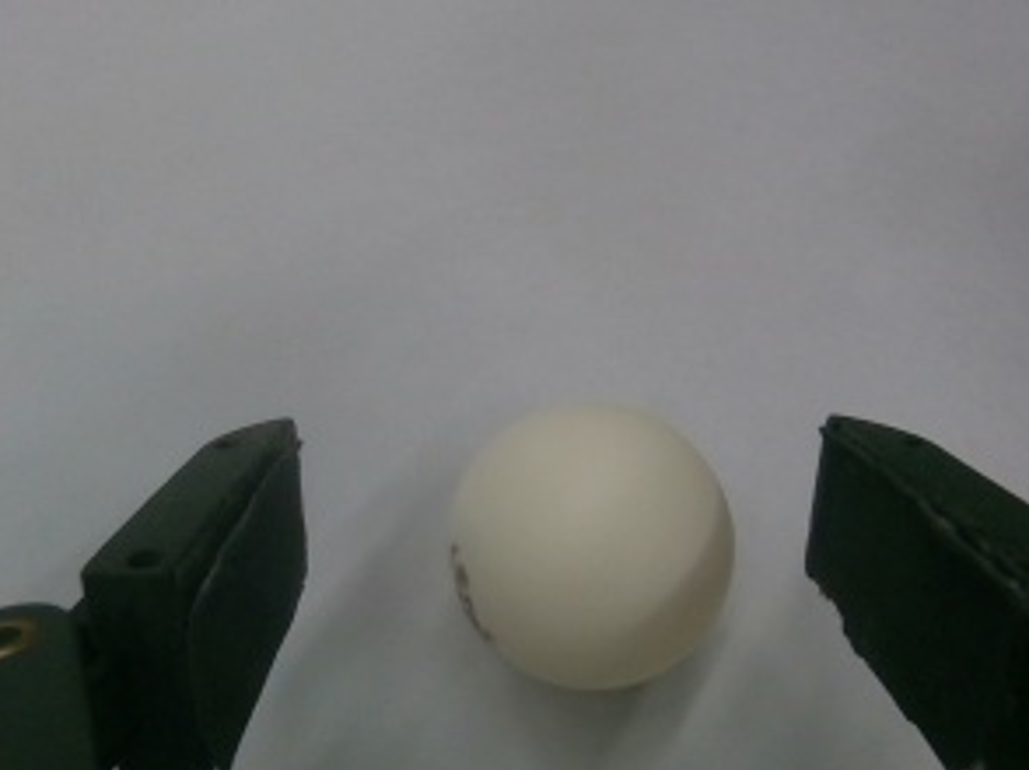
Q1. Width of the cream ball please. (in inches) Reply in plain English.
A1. 1.5 in, roughly.

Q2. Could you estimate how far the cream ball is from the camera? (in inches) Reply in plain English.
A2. I'd estimate 3.7 in.

